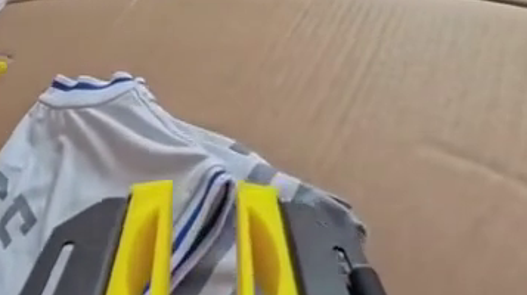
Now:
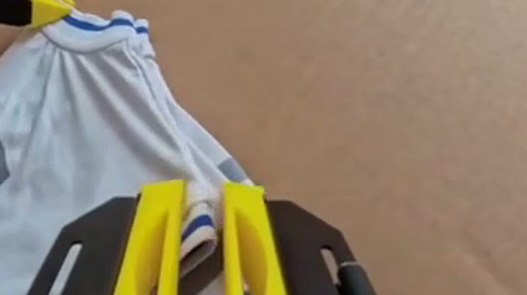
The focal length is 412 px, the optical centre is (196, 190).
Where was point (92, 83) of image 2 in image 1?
[107, 128]
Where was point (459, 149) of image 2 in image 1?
[400, 94]
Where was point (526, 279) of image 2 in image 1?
[481, 153]
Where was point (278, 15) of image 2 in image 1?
[245, 55]
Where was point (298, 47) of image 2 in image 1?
[266, 69]
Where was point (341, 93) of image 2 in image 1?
[306, 87]
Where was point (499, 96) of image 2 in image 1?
[417, 56]
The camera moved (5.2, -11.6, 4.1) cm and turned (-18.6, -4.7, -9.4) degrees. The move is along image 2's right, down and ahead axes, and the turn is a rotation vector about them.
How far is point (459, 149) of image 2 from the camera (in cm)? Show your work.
Same point in image 1: (400, 94)
Lens distortion: too large to triangulate
Depth: about 21.7 cm
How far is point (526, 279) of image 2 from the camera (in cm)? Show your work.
Same point in image 1: (481, 153)
Lens distortion: too large to triangulate
Depth: about 17.9 cm
